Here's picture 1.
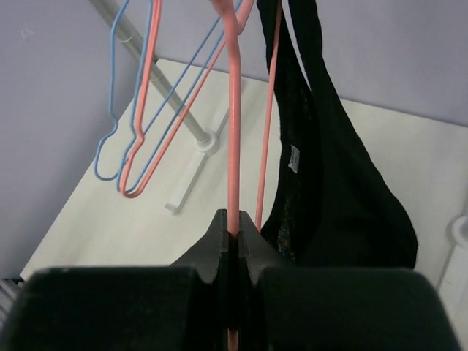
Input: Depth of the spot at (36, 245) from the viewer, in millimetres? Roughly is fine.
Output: Somewhere near 781 millimetres.
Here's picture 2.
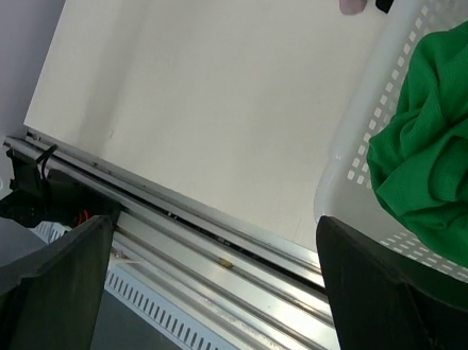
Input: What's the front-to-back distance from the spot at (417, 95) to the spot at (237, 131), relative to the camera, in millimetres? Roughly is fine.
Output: My estimate is 207 millimetres.
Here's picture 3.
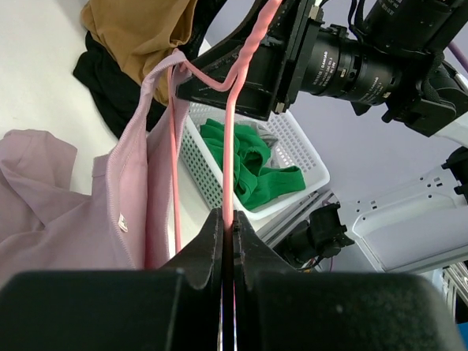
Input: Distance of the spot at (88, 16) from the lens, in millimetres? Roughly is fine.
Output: The spot at (88, 16) sits about 614 millimetres away.
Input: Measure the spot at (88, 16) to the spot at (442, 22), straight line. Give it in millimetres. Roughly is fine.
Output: Roughly 623 millimetres in a straight line.
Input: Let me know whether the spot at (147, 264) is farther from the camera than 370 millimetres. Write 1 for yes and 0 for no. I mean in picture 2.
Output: 1
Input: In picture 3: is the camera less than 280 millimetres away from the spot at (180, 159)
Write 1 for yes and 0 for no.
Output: 0
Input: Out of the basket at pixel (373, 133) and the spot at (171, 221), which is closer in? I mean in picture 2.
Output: Should be the basket at pixel (373, 133).
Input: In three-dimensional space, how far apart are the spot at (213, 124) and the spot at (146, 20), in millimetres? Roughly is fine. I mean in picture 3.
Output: About 219 millimetres, straight-line.
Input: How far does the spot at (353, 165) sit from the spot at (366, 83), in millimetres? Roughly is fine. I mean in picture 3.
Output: Approximately 632 millimetres.
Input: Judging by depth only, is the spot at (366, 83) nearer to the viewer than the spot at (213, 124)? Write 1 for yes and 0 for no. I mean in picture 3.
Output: 1
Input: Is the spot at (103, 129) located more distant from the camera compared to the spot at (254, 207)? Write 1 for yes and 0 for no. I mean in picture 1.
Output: 1
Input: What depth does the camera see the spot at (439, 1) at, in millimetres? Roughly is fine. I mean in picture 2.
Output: Estimated at 315 millimetres.
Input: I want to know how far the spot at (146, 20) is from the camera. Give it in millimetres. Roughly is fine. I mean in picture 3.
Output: Around 544 millimetres.
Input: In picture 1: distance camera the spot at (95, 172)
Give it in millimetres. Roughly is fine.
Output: Maybe 753 millimetres.
